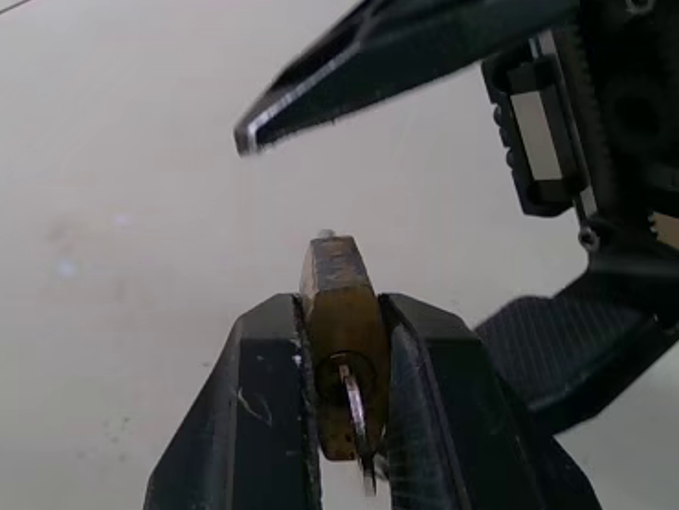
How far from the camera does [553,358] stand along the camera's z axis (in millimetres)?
136

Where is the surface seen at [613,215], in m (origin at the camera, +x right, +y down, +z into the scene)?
(0.057, -0.008, 0.158)

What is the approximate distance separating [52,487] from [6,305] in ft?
0.192

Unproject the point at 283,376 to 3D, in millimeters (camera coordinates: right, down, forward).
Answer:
(-6, 13, 76)

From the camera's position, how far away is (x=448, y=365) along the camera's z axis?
7.7 cm

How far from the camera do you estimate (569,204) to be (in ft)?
0.559

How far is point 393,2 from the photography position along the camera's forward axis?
99mm

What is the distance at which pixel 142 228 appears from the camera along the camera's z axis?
0.249 metres

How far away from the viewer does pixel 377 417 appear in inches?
3.60

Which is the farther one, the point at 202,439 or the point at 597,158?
the point at 597,158

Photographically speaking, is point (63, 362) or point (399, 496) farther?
point (63, 362)

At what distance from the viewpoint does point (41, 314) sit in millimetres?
202

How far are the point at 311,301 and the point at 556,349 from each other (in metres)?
0.062

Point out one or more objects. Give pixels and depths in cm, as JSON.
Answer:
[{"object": "key", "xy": [360, 410], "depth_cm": 8.9}]

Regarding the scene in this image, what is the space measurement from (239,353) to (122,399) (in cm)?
12.8

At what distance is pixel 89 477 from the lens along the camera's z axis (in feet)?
0.565

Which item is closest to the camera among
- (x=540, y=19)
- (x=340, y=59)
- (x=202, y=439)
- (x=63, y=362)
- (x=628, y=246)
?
(x=202, y=439)
